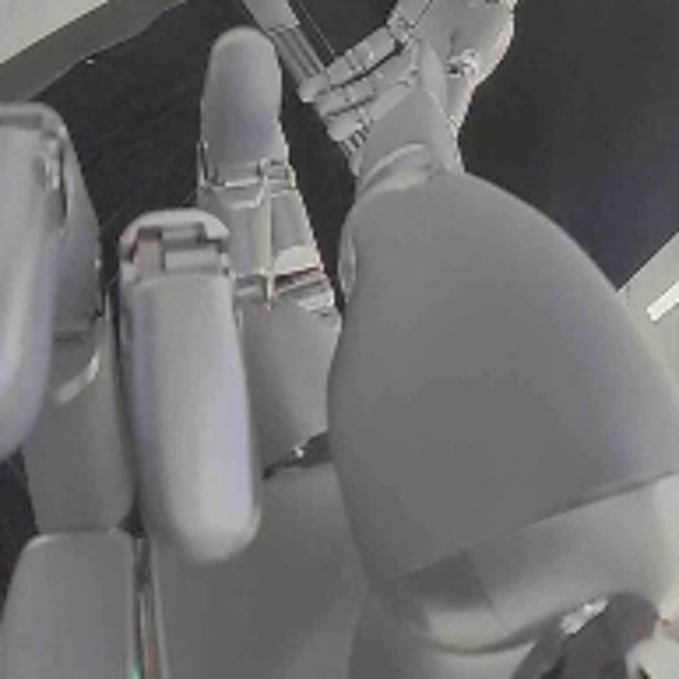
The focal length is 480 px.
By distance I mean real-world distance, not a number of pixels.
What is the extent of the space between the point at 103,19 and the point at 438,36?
279 mm

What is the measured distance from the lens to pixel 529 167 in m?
0.960

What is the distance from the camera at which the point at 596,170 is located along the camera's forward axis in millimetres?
932

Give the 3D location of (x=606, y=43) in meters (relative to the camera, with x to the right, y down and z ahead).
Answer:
(0.544, -0.457, 0.770)

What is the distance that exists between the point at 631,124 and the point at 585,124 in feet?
0.363

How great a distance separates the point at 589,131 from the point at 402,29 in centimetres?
73.3

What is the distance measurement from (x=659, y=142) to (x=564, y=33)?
320 mm

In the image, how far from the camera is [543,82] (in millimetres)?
846

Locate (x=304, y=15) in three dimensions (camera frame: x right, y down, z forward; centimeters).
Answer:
(-9.0, -56.5, 93.8)

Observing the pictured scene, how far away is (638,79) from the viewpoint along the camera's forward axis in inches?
31.30

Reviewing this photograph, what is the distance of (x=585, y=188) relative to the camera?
96.0 centimetres

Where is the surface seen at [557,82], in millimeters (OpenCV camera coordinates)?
(451, -409, 840)

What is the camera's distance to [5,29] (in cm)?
23.2

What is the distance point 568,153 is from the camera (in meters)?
0.920

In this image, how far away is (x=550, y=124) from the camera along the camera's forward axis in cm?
89.4

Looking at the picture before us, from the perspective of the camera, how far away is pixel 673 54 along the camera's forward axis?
0.750 metres
